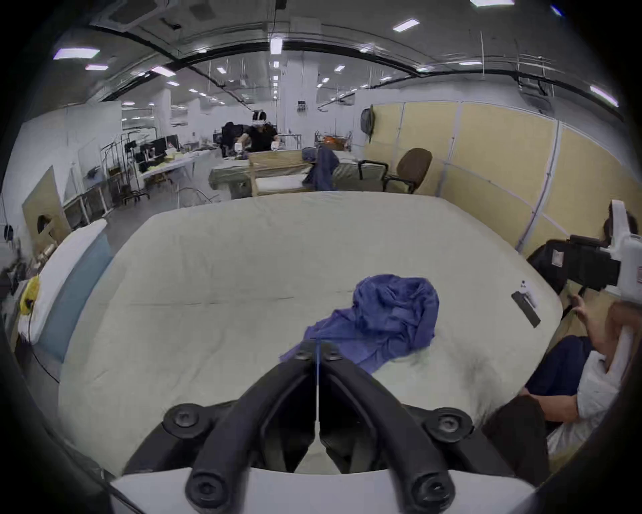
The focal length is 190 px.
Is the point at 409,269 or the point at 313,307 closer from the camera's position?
the point at 313,307

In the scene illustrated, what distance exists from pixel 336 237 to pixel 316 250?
10.8 centimetres

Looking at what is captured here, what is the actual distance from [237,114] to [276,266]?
24.079 ft

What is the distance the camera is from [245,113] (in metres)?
5.065

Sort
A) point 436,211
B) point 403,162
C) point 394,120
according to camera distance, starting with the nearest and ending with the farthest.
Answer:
1. point 436,211
2. point 403,162
3. point 394,120

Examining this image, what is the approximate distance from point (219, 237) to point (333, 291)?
46.5 cm

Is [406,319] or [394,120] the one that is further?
[394,120]

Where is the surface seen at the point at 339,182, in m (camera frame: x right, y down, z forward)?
(0.206, -0.838, 1.994)

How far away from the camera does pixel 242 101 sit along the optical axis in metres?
4.783

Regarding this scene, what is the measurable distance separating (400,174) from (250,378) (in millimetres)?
1814

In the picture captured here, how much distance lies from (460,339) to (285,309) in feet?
1.401

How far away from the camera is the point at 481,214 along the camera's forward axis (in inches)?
45.64

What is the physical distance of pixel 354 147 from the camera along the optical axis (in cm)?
339.1

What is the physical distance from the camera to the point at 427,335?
318 mm

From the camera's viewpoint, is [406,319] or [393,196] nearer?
[406,319]

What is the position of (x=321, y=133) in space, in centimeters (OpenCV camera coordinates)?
(-0.5, -418.5, 550.3)

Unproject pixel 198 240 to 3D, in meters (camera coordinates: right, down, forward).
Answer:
(-0.459, -0.066, 0.612)

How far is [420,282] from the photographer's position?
0.348m

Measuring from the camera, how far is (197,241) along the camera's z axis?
609 mm

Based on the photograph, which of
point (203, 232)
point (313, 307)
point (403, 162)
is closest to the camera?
point (313, 307)

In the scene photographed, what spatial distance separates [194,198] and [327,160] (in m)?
1.267

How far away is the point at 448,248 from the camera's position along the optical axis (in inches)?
25.69

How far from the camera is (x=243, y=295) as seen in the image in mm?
437
